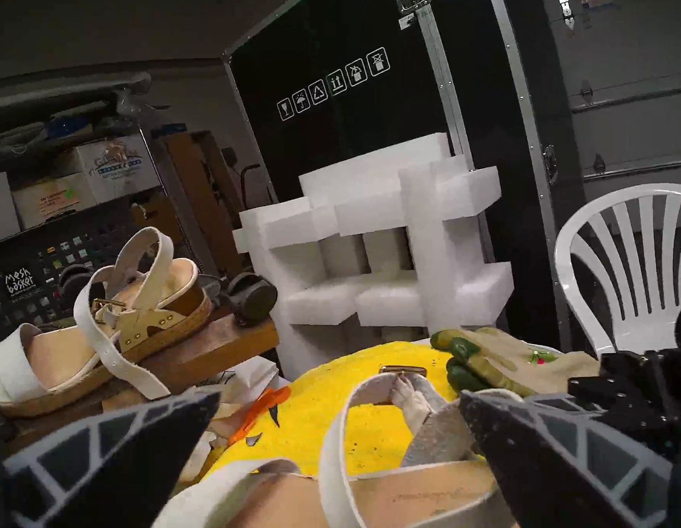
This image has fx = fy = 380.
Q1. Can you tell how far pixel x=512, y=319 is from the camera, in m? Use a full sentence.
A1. Measured from the camera, pixel x=512, y=319 is 1.163 m away.

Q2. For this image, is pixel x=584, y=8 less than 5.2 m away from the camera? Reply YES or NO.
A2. YES.

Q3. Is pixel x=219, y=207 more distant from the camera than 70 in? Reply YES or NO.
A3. YES.

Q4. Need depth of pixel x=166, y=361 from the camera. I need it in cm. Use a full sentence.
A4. Pixel x=166, y=361 lies at roughly 36.1 cm from the camera.

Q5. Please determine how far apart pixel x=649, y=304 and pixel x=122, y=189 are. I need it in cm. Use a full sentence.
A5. From pixel x=649, y=304 to pixel x=122, y=189 it is 242.4 cm.

